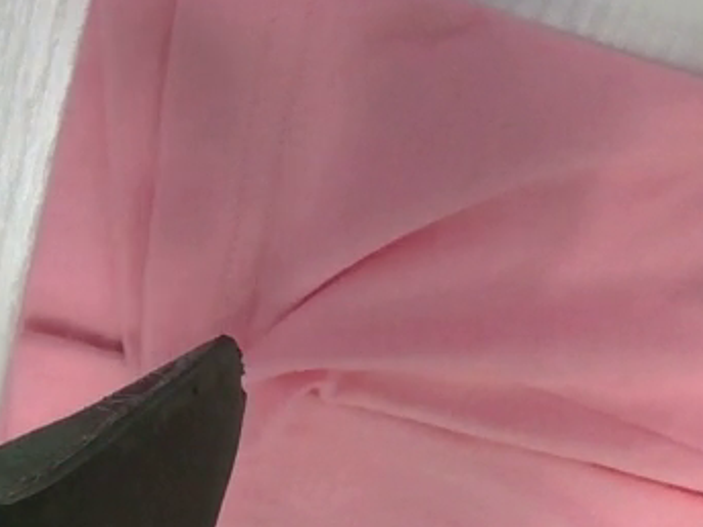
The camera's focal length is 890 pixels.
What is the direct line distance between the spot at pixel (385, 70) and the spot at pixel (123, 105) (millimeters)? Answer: Around 50 mm.
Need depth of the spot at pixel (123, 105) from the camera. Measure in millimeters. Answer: 178 mm.
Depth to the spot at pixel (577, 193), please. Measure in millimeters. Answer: Its depth is about 188 mm.
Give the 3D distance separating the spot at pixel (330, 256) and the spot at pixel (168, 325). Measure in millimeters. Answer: About 37 mm.
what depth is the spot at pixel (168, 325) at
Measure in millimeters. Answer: Approximately 195 mm.
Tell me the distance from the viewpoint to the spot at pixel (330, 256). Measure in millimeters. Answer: Its depth is about 191 mm.
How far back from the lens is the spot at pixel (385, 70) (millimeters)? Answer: Its depth is about 177 mm.
